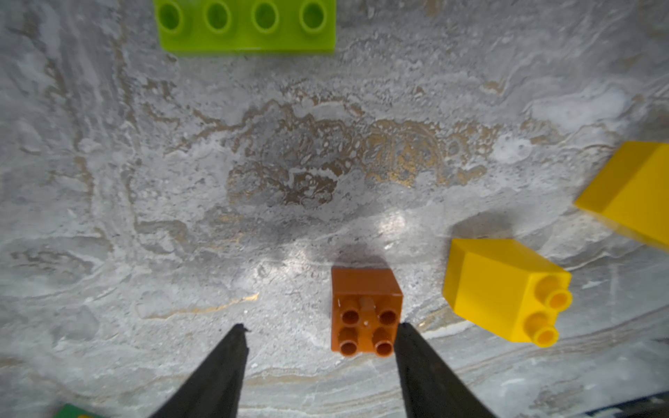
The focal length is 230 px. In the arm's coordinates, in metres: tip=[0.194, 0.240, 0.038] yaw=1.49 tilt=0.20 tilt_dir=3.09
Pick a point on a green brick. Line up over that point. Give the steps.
Green brick: at (200, 26)
Where the gripper would land: (326, 289)
Error right in the image ≈ -0.047 m
Error up in the image ≈ 0.110 m
Image right, in the arm's axes = (cos(yaw), sin(yaw)) = (cos(1.49), sin(1.49)) = (0.081, 0.997)
Image up, in the arm's axes = (-sin(yaw), cos(yaw)) = (-0.997, 0.081)
Move = error right × image right + error up × image up = -0.047 × (0.081, 0.997) + 0.110 × (-0.997, 0.081) = (-0.113, -0.038) m
New position = tip + move = (0.194, 0.240) + (-0.113, -0.038) = (0.081, 0.202) m
Distance to move = √((-0.113)² + (-0.038)²) = 0.119 m
Lined up before moving (within 0.02 m)? 0.119 ≥ 0.02, so no
